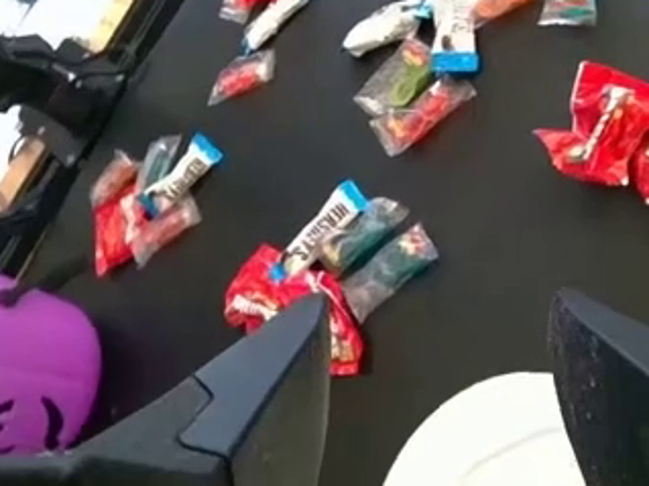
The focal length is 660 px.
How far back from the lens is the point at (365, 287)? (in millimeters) 451 millimeters
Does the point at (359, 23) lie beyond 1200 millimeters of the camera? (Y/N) N
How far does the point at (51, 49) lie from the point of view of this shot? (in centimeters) 73.9 centimeters
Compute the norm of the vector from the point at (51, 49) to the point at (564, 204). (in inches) 23.6 inches
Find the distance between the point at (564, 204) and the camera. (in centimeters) 38.2 centimeters
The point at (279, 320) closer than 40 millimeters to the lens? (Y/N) N
